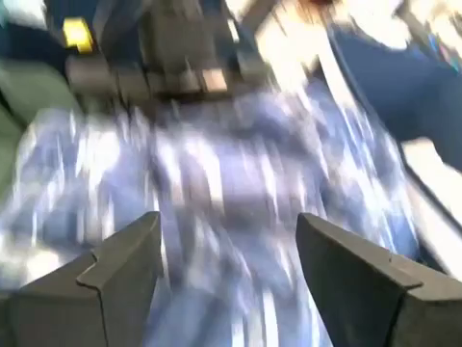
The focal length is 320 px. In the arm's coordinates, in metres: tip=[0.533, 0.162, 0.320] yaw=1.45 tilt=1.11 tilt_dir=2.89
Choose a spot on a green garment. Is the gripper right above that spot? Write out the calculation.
Green garment: at (8, 90)
Going straight down, the gripper lands at: (179, 313)
Gap right in the picture ≈ -0.146 m
Gap up in the picture ≈ 0.149 m
Picture right, in the arm's axes = (cos(yaw), sin(yaw)) = (cos(1.45), sin(1.45)) = (0.121, 0.993)
Picture up, in the arm's axes = (-sin(yaw), cos(yaw)) = (-0.993, 0.121)
Move = gap right × picture right + gap up × picture up = -0.146 × (0.121, 0.993) + 0.149 × (-0.993, 0.121) = (-0.166, -0.127) m
New position = tip + move = (0.533, 0.162) + (-0.166, -0.127) = (0.367, 0.035) m
Distance to move = √((-0.166)² + (-0.127)²) = 0.209 m
Lined up (within 0.02 m)? 0.209 ≥ 0.02, so no
